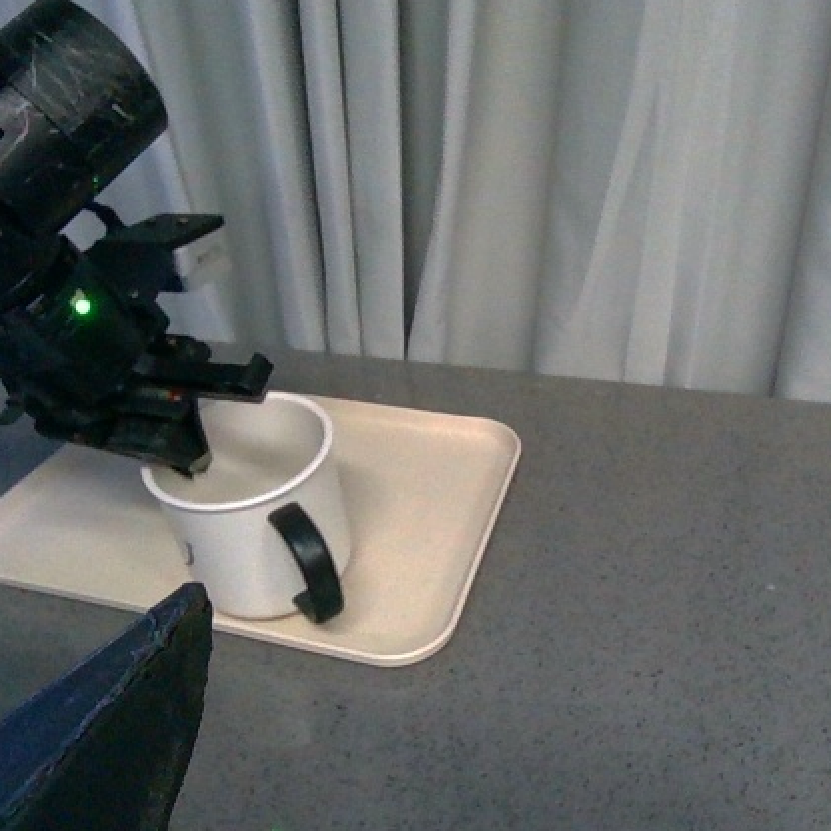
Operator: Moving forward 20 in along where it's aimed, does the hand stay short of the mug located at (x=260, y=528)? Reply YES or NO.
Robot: NO
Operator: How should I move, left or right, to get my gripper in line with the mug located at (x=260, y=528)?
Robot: left
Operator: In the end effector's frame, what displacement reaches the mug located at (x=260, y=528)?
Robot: 4.5 in left, then 6.5 in down, then 9.4 in forward
